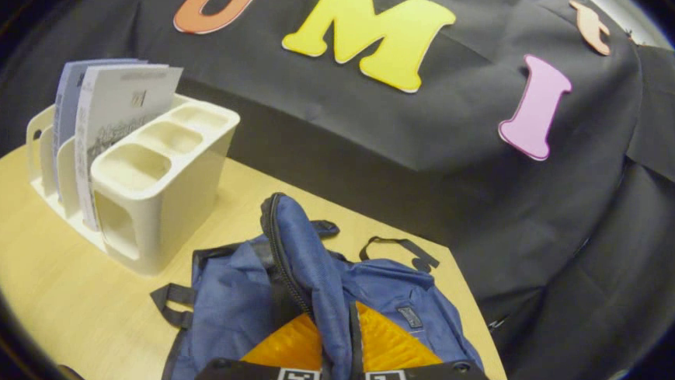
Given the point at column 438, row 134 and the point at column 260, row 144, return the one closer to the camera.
point at column 438, row 134
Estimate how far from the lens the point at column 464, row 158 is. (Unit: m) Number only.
0.538
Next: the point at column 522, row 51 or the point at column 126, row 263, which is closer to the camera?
point at column 126, row 263
